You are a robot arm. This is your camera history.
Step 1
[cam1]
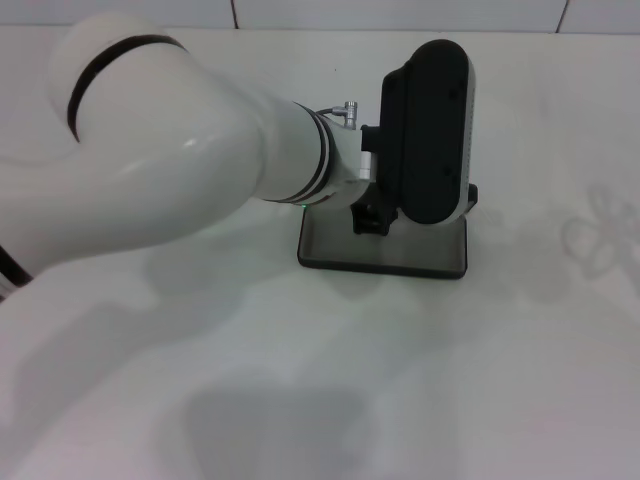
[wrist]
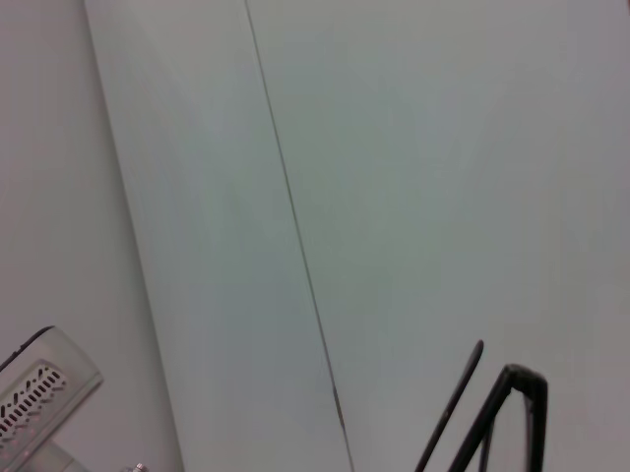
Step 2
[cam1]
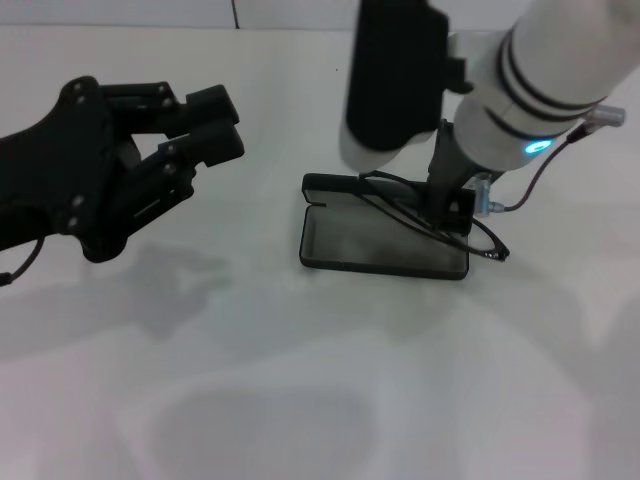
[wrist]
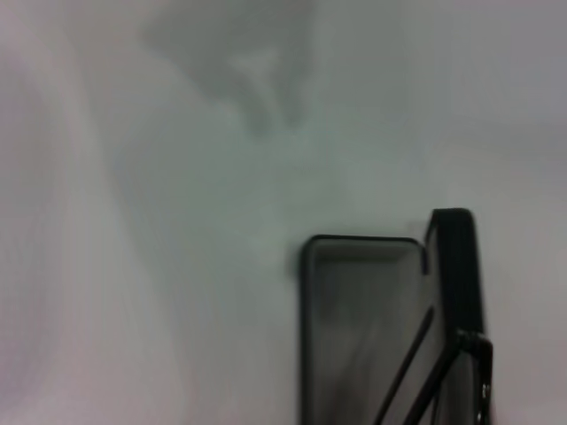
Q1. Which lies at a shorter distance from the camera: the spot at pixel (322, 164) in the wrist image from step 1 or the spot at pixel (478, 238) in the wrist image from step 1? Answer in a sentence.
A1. Of the spot at pixel (322, 164) in the wrist image from step 1 and the spot at pixel (478, 238) in the wrist image from step 1, the camera is closer to the spot at pixel (478, 238) in the wrist image from step 1.

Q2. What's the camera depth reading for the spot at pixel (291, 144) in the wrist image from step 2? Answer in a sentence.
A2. From where the picture was taken, the spot at pixel (291, 144) in the wrist image from step 2 is about 29.4 centimeters away.

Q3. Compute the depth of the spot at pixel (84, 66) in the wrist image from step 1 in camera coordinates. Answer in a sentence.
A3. The distance from the camera to the spot at pixel (84, 66) in the wrist image from step 1 comes out to 97.5 centimeters.

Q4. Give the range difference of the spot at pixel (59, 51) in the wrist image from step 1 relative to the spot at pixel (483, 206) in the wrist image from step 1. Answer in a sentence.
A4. The front-to-back separation from the spot at pixel (483, 206) in the wrist image from step 1 back to the spot at pixel (59, 51) in the wrist image from step 1 is 44.5 centimeters.

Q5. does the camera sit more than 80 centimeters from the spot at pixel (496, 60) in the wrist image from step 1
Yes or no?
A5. no

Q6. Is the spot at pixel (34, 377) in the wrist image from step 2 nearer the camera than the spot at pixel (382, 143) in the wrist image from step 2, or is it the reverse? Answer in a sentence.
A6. In the comparison between the spot at pixel (34, 377) in the wrist image from step 2 and the spot at pixel (382, 143) in the wrist image from step 2, the closer to the camera is the spot at pixel (34, 377) in the wrist image from step 2.

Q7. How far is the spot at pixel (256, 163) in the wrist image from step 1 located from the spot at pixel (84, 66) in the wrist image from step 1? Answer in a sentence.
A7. Between the spot at pixel (256, 163) in the wrist image from step 1 and the spot at pixel (84, 66) in the wrist image from step 1, the distance is 43.4 centimeters.

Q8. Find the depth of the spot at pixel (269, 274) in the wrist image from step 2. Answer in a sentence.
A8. As far as I can tell, the spot at pixel (269, 274) in the wrist image from step 2 is 27.2 centimeters from the camera.

